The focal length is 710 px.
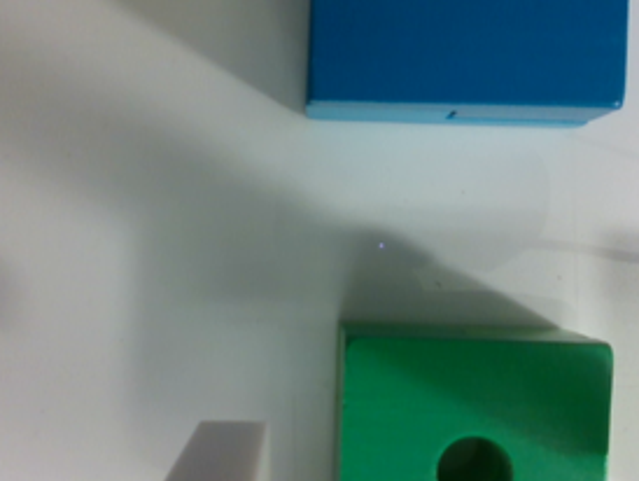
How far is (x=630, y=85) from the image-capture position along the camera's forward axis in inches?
7.54

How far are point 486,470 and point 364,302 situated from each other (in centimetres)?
5.1

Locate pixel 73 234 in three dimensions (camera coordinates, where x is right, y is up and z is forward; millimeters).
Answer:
(-65, 2, 188)

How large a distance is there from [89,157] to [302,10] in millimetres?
68

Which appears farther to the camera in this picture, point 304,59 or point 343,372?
point 304,59

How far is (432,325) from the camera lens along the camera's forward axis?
0.622 ft

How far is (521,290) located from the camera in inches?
7.53

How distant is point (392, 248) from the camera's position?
0.190m

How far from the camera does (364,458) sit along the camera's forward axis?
161mm

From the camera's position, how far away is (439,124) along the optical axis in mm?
190

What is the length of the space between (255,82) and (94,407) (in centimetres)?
9.5

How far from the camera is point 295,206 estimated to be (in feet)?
0.621

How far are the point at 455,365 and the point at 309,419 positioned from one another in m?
0.048

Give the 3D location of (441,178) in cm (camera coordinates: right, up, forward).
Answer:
(3.2, 1.6, 19.0)

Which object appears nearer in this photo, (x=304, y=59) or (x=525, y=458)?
(x=525, y=458)

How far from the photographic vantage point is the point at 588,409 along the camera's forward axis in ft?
0.528

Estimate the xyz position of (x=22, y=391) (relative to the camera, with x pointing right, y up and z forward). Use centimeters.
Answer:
(-7.8, -4.0, 18.7)

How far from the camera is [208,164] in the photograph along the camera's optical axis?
18.9 centimetres

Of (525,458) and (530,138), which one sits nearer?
(525,458)

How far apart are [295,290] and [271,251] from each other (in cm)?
1.2

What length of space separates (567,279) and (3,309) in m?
0.149
